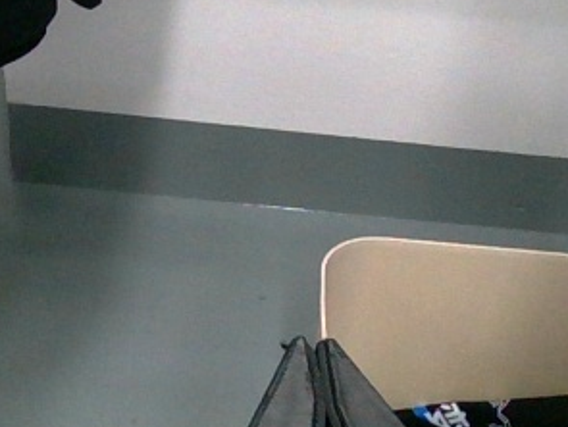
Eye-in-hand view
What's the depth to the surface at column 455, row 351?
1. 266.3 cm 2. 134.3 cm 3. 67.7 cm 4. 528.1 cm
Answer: 3
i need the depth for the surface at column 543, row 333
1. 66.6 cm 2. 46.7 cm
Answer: 1
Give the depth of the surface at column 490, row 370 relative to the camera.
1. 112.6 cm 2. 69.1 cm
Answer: 2
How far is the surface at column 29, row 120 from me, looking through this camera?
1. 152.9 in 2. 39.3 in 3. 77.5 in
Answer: 2
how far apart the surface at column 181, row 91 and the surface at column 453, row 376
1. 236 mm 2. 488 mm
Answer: 2
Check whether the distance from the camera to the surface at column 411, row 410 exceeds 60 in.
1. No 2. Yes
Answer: 1
